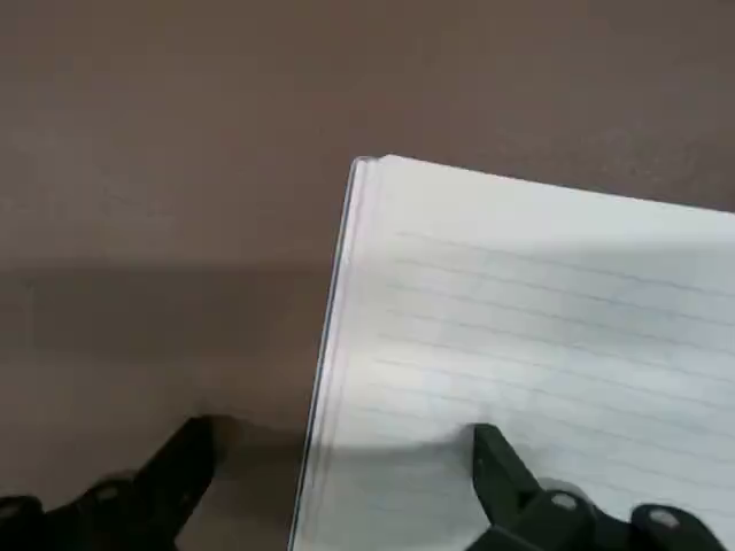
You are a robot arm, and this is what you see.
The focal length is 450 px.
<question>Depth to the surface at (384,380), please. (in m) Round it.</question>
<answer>roughly 0.14 m</answer>
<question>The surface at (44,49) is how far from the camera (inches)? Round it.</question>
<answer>roughly 5 in</answer>
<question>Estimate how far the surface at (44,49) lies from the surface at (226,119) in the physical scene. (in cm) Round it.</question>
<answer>roughly 6 cm</answer>
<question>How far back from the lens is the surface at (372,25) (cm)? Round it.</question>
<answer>roughly 13 cm</answer>
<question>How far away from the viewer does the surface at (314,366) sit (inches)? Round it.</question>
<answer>roughly 6 in</answer>
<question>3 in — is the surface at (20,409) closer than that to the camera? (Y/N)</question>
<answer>N</answer>
